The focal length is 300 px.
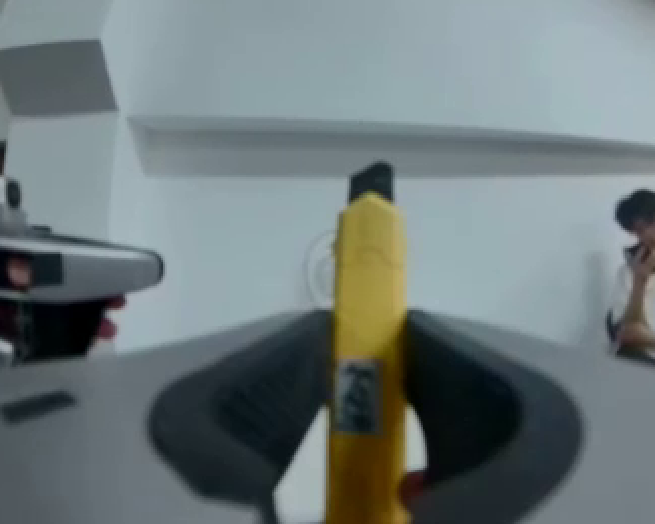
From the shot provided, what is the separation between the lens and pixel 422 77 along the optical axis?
2.663ft

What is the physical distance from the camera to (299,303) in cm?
101.9

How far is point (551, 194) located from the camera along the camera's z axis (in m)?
1.124

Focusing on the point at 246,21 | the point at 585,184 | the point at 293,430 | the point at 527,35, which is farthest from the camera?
the point at 585,184

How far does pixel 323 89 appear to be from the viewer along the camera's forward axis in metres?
0.775

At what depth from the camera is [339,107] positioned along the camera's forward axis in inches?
31.10

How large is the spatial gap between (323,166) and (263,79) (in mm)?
344

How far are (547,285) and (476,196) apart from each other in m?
0.545

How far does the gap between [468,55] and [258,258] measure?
101.6 cm

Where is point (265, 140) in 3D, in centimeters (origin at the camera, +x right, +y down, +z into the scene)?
(-21.3, -38.8, 93.4)

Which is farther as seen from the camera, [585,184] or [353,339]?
[585,184]

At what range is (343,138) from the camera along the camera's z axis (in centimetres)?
96.8

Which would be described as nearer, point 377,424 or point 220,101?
point 377,424

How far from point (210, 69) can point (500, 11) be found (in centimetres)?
116.0

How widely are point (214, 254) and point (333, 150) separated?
51.6 centimetres

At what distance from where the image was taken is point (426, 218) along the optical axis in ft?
3.431

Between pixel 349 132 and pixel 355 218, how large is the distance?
0.919m

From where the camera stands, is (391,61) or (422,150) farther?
(422,150)

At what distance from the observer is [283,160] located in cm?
95.1

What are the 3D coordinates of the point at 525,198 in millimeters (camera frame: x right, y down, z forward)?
(830, -227, 1105)

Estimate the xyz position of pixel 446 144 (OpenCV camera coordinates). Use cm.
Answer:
(45.0, -42.9, 102.3)

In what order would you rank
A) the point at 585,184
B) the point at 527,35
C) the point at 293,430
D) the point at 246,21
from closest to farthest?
the point at 293,430
the point at 246,21
the point at 527,35
the point at 585,184

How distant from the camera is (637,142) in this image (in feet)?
3.313
